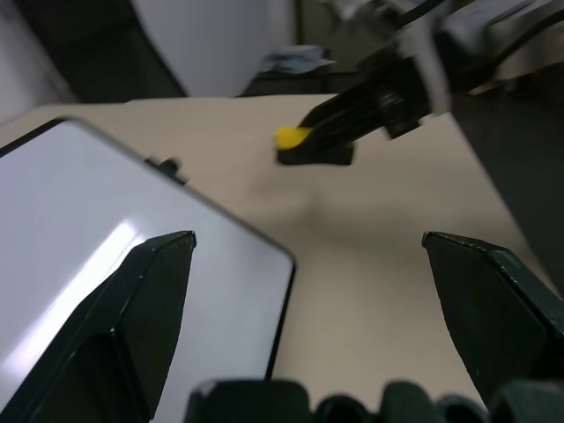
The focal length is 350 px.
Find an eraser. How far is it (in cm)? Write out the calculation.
Position in the image: (291, 137)
Edge pixels: (274, 139), (303, 139)
Apparent span = 303 - 274 = 29 px
Real span ≈ 2.5 cm
Distance from the camera = focal length × real span / apparent span = 350 × 2.5 / 29 = 30.2 cm
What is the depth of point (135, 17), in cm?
85.1
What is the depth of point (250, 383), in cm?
5.2
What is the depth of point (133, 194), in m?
0.229
